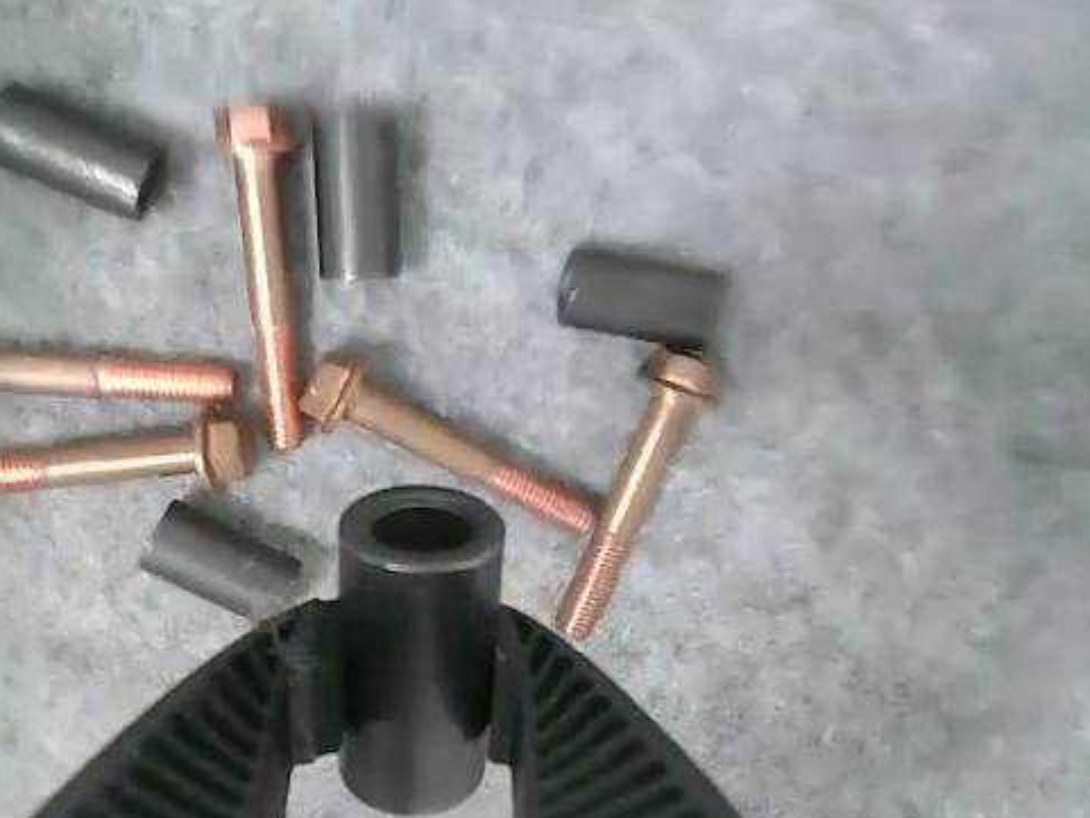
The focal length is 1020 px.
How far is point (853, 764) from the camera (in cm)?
27.3
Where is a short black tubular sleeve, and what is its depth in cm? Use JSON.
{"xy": [409, 592], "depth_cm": 11.6}
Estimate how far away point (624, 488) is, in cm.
24.1
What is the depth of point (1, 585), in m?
0.25
